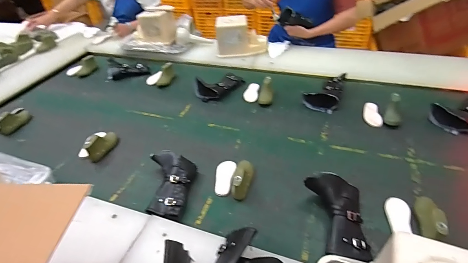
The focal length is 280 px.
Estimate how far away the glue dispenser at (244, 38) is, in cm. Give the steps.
Edges: (216, 37), (266, 37)
True span ≈ 24.7 cm
Span in the image = 266 - 216 = 50 px
Depth = focal length * true span / span in the image = 280 * 24.7 / 50 = 138.3 cm
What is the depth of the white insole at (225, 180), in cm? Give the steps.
Edges: (228, 160), (219, 196)
True span ≈ 11.0 cm
Span in the image = sqrt((228 - 219)^2 + (196 - 160)^2) = 37 px
Depth = focal length * true span / span in the image = 280 * 11.0 / 37 = 83.2 cm
